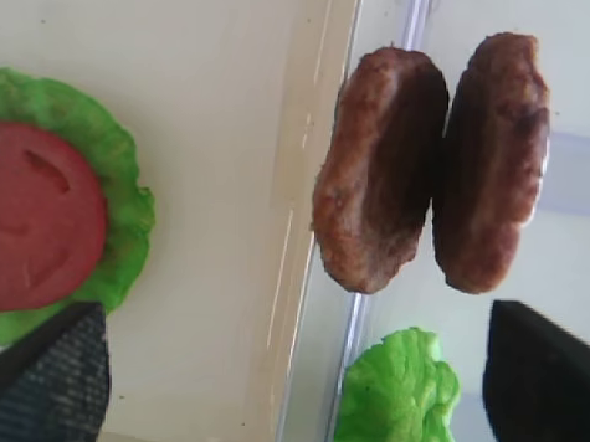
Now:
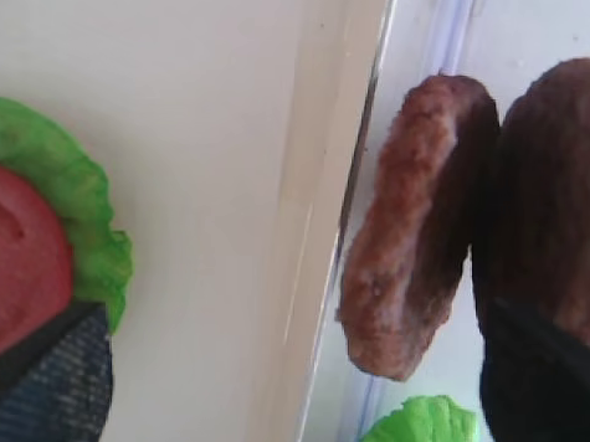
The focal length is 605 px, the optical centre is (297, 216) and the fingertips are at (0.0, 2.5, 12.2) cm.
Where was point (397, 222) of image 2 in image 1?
[353, 148]
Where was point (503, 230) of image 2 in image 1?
[451, 177]
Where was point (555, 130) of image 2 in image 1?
[483, 88]
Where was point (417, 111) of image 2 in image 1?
[368, 67]
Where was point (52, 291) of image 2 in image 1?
[91, 235]
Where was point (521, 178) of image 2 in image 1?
[462, 133]
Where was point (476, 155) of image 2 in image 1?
[427, 115]
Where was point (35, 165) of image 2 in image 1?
[78, 134]
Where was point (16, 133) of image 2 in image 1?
[64, 109]
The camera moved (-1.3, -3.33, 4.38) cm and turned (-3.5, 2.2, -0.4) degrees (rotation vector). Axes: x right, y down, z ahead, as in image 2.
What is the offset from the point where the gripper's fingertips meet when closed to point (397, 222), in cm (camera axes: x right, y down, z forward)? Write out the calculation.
In image 1: (353, 148)
Lens distortion: small
Without the rotation = (353, 148) rotated by (3.5, -2.2, 0.4) degrees = (331, 111)
Shift in y = 111 - 222 = -111 px
Pixels from centre = 111 - 216 = -105 px
Depth = (focal length * move down - pixels from centre * move ahead) / shift = (605 * (-3.33) - (-105) * 4.38) / (-111) = (-2014.65 - (-459.9)) / (-111) = -1554.75 / (-111) = 14.0 cm
Right of the camera = (x - centre x) * depth / focal length = (397 - 297) * 14.0 / 605 = 2.3 cm
Down from the camera = (y - centre y) * depth / focal length = (222 - 216) * 14.0 / 605 = 0.1 cm
From the fingertips = (right, down, depth) - fingertips = (2.3, 0.1, 14.0) - (0.0, 2.5, 12.2) = (2.3, -2.4, 1.8) cm
Between the fingers? no
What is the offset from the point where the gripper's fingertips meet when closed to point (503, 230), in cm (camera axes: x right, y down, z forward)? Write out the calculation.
In image 1: (451, 177)
Lens distortion: small
Without the rotation = (451, 177) rotated by (3.5, -2.2, 0.4) degrees = (428, 141)
Shift in y = 141 - 230 = -89 px
Pixels from centre = 141 - 216 = -75 px
Depth = (focal length * move down - pixels from centre * move ahead) / shift = (605 * (-3.33) - (-75) * 4.38) / (-89) = (-2014.65 - (-328.5)) / (-89) = -1686.15 / (-89) = 18.9 cm
Right of the camera = (x - centre x) * depth / focal length = (503 - 297) * 18.9 / 605 = 6.4 cm
Down from the camera = (y - centre y) * depth / focal length = (230 - 216) * 18.9 / 605 = 0.4 cm
From the fingertips = (right, down, depth) - fingertips = (6.4, 0.4, 18.9) - (0.0, 2.5, 12.2) = (6.4, -2.1, 6.7) cm
Between the fingers? no
